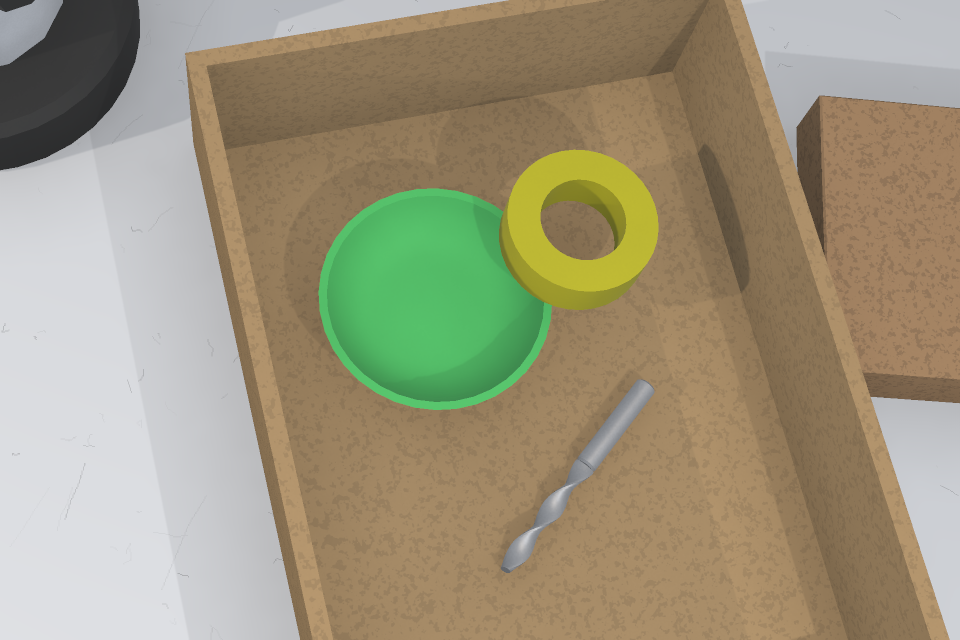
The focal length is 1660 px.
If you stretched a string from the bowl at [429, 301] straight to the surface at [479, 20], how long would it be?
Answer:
Roughly 107 mm.
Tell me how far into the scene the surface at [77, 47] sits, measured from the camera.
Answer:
Roughly 610 mm.
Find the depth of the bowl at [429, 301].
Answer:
Roughly 626 mm.
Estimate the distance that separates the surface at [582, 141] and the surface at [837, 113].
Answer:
Roughly 99 mm.
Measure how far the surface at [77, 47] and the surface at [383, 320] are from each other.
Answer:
Roughly 150 mm.
